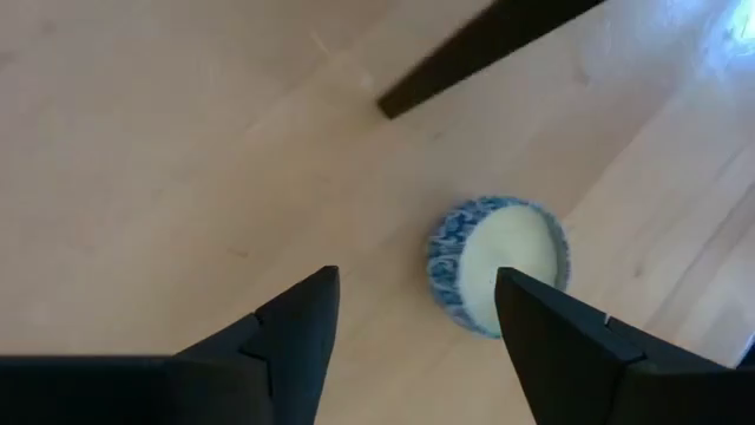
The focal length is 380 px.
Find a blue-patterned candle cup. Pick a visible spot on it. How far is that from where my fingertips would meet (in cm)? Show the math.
Where the fingertips would meet: pixel (416, 283), depth ≈ 11.0 cm
Blue-patterned candle cup: pixel (467, 253), depth ≈ 15.3 cm
Forward = object depth − fingertip depth = 15.3 − 11.0 = 4.3 cm
Right of the fingertips ≈ 2.5 cm
Down from the fingertips ≈ -0.4 cm
Total distance = √(forward² + right² + down²) = √(4.3² + 2.5² + (-0.4)²) = 5.0 cm
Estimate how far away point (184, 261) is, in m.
0.151
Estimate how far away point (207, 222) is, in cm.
15.3
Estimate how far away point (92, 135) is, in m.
0.139
